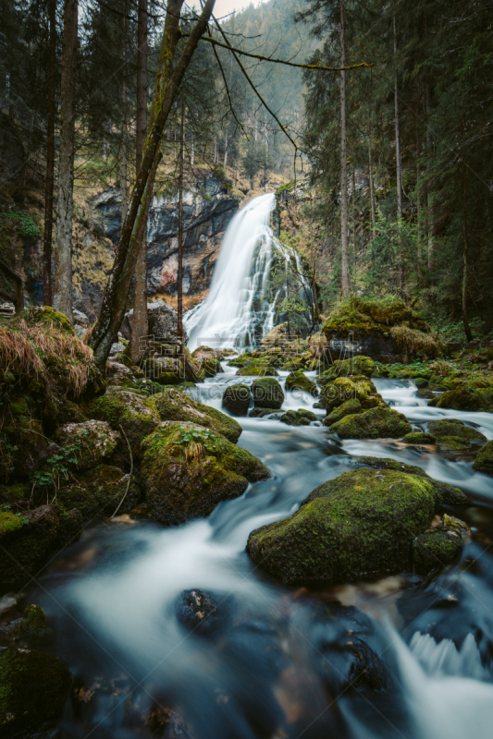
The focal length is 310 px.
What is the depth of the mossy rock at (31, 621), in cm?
211.5
